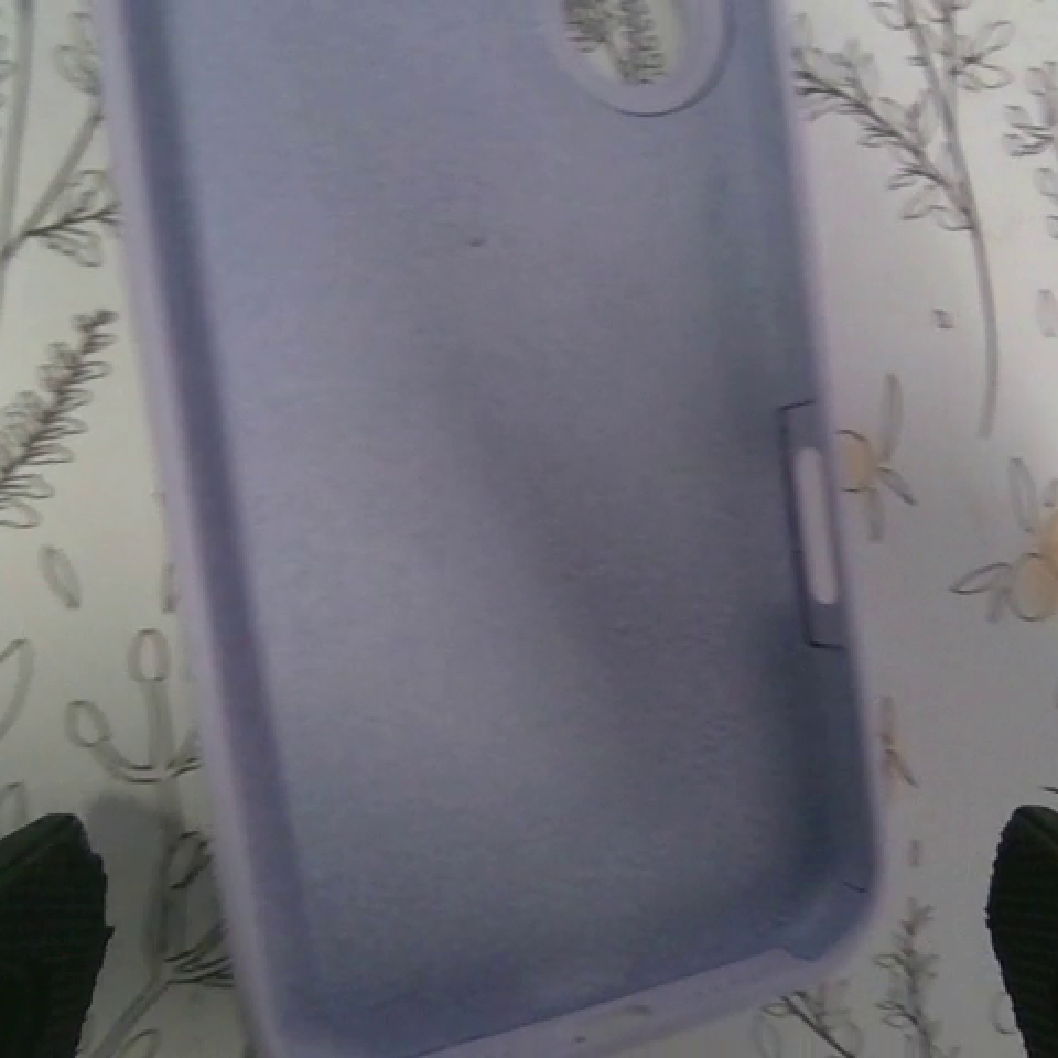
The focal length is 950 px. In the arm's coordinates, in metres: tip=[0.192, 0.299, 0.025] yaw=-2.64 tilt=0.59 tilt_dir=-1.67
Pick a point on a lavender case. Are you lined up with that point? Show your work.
Lavender case: pixel (466, 252)
Going straight down, the gripper lands at: (504, 827)
Gap right in the picture ≈ -0.005 m
Gap up in the picture ≈ 0.068 m
Picture right, in the arm's axes = (cos(yaw), sin(yaw)) = (cos(-2.64), sin(-2.64)) = (-0.877, -0.481)
Picture up, in the arm's axes = (-sin(yaw), cos(yaw)) = (0.481, -0.877)
Move = gap right * picture right + gap up * picture up = -0.005 * (-0.877, -0.481) + 0.068 * (0.481, -0.877) = (0.037, -0.057) m
Goal = tip + move = (0.192, 0.299) + (0.037, -0.057) = (0.229, 0.242) m
Length of the move = sqrt(0.037^2 + (-0.057)^2) = 0.068 m
Lined up (within 0.02 m)? 0.068 >= 0.02, so no
